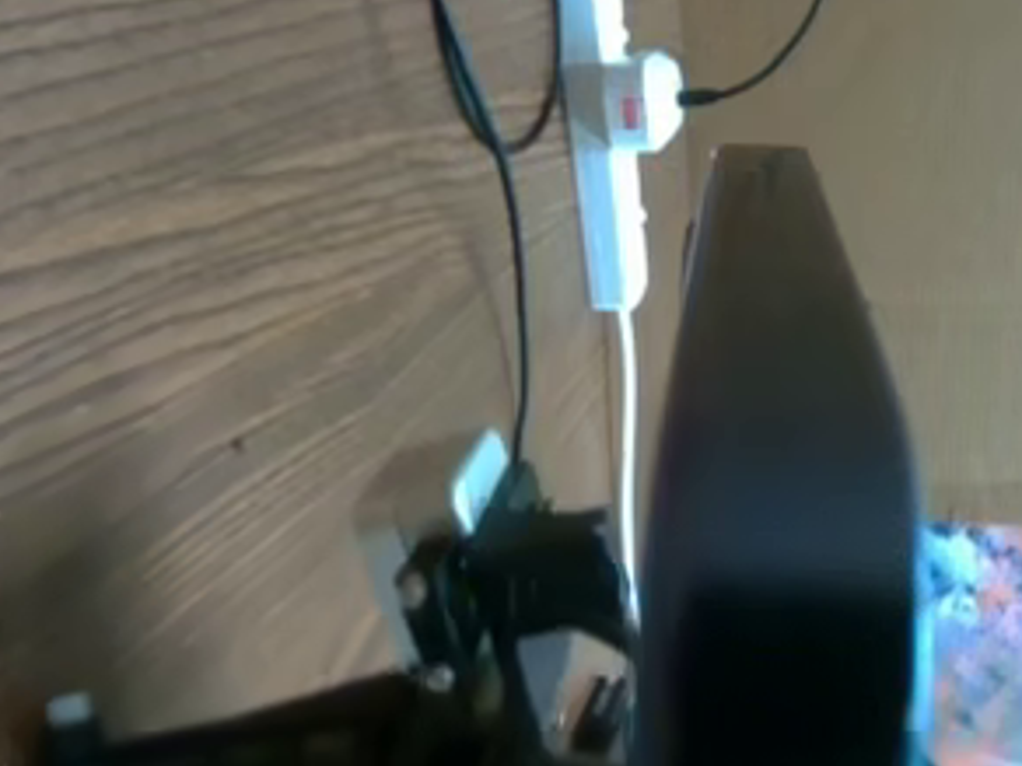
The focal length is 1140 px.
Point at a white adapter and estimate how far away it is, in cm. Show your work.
Pixel: (617, 85)
Opposite edges: (573, 130), (678, 126)
Apparent size = sqrt((678 - 573)^2 + (130 - 126)^2) = 105 px
Real size ≈ 6.0 cm
Distance = focal length * real size / apparent size = 1140 * 6.0 / 105 = 65.1 cm
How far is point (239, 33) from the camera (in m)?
0.333
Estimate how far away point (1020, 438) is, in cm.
105.8
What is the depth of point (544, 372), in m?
0.620
